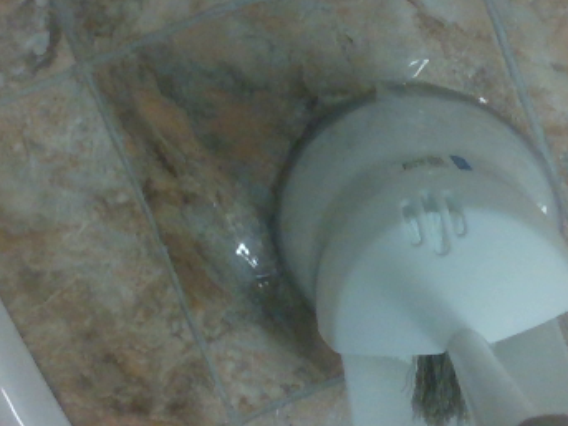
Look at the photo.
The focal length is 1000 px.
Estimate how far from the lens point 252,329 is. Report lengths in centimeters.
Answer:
~52.4 centimeters.
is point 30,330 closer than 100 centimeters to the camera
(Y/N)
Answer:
Y.
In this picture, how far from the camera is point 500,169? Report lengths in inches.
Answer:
~16.9 inches.
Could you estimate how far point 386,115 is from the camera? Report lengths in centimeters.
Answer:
~46.7 centimeters.
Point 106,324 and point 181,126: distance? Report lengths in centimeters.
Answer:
~11.1 centimeters.
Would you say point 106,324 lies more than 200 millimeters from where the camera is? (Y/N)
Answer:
Y.
